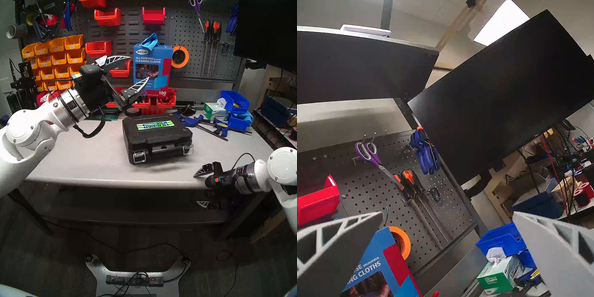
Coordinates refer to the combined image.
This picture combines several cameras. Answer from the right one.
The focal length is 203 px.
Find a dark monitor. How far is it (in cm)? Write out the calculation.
Location: (507, 103)
Edge pixels: (432, 142), (580, 47)
Apparent size = sqrt((580 - 432)**2 + (142 - 47)**2) = 176 px
Real size ~ 60.3 cm
Distance from the camera = focal length * real size / apparent size = 203 * 60.3 / 176 = 69.6 cm
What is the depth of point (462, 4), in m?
2.21
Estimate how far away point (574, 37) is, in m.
1.89
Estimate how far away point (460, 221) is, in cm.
83.6
